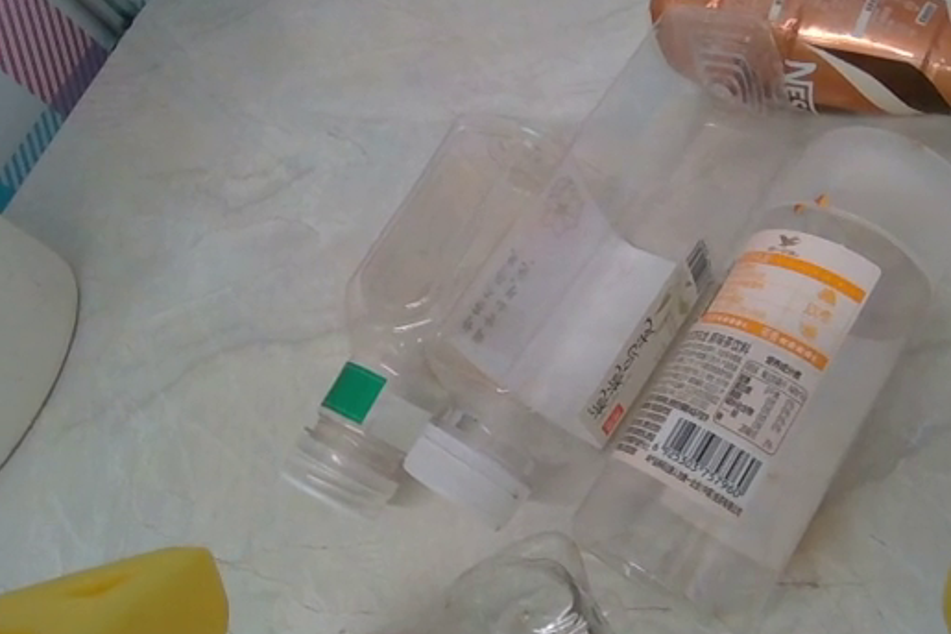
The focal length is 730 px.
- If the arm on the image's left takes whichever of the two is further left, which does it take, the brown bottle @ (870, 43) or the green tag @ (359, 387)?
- The green tag
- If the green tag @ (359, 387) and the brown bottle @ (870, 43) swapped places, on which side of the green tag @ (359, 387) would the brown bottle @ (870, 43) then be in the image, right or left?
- Left
